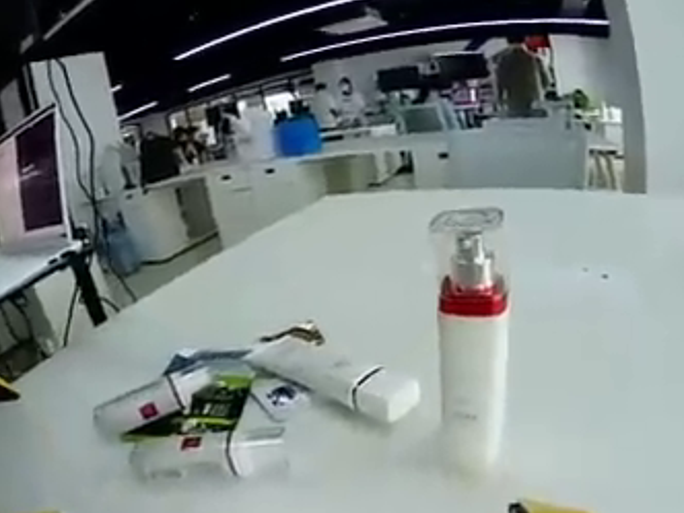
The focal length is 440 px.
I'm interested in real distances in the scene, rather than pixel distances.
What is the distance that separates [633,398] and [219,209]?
3.12m

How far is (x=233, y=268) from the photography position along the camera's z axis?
762mm

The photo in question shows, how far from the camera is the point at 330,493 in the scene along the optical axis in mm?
253

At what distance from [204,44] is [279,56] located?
3.371 feet

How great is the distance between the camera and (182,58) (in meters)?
4.97

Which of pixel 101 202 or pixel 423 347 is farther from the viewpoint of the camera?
pixel 101 202

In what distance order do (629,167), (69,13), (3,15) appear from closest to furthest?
1. (3,15)
2. (629,167)
3. (69,13)

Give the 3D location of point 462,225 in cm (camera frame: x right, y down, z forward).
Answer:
(6.3, -1.7, 22.0)

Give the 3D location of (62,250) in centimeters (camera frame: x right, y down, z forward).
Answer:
(-42.4, -2.4, 56.9)

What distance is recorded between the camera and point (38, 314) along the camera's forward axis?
5.635ft

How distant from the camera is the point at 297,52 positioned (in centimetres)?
534.4

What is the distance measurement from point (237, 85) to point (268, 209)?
335.0cm

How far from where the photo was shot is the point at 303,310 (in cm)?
54.2

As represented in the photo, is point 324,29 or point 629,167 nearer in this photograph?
point 629,167

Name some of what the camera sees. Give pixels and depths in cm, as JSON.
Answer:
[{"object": "upright pump bottle", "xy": [470, 338], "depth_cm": 22.1}]

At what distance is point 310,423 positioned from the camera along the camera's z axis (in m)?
0.33

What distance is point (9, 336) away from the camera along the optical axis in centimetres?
220.6

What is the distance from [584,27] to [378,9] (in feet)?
8.75
